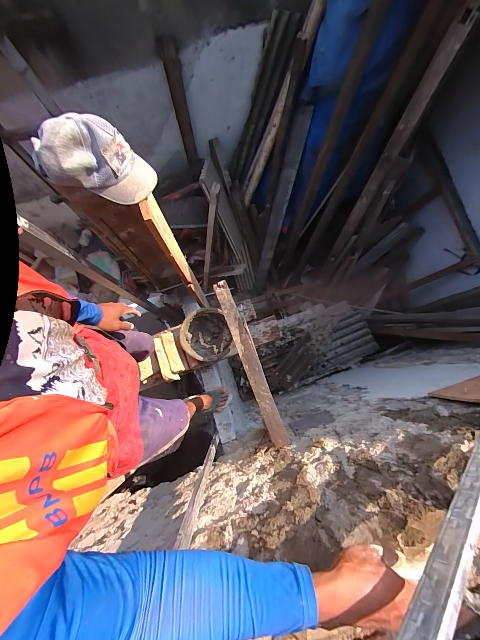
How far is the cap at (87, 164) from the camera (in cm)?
65.1
